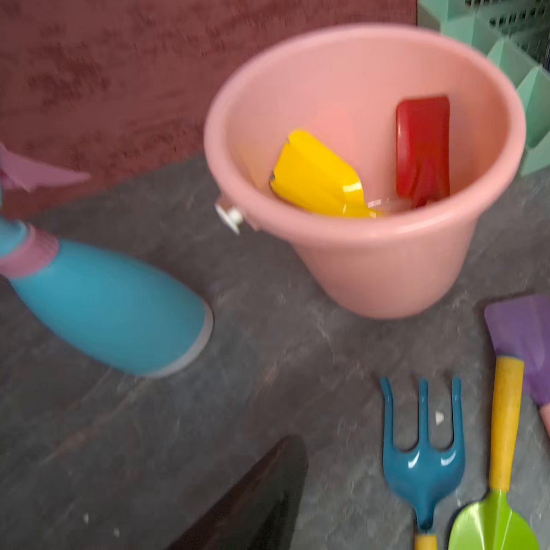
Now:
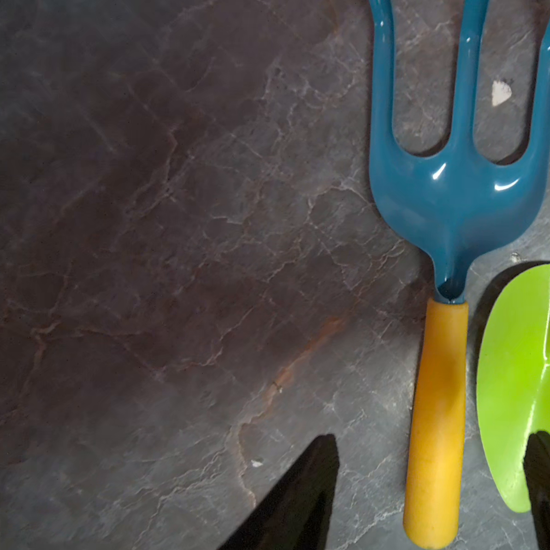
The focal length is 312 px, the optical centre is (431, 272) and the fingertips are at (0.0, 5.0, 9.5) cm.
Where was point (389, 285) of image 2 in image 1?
[393, 530]
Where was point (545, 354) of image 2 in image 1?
out of view
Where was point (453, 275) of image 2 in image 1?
[427, 517]
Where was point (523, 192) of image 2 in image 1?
[455, 464]
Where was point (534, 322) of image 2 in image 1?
[475, 540]
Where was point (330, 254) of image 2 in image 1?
[362, 514]
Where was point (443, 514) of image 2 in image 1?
out of view
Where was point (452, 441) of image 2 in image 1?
out of view
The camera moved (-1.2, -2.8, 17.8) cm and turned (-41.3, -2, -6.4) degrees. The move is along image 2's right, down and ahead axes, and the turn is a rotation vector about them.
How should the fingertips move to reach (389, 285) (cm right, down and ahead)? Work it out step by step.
Match in image 1: (393, 530)
Lens distortion: small, but non-square pixels can throw off triangulation
Estimated depth ≈ 13.8 cm
Right of the camera = (x - centre x) · depth / focal length = (389 - 431) · 13.8 / 312 = -1.9 cm
Down from the camera = (y - centre y) · depth / focal length = (285 - 272) · 13.8 / 312 = 0.6 cm
Offset = (right, down, depth) - fingertips = (-1.9, 0.6, 13.8) - (0.0, 5.0, 9.5) = (-1.9, -4.4, 4.3) cm
Between the fingers? no
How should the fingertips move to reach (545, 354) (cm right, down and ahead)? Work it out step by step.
Match in image 1: out of view, so can't triangulate
Estimated depth ≈ 14.2 cm
Right of the camera ≈ 5.2 cm
Down from the camera ≈ 3.5 cm
Offset = (right, down, depth) - fingertips = (5.2, 3.5, 14.2) - (0.0, 5.0, 9.5) = (5.2, -1.5, 4.7) cm
Between the fingers? no
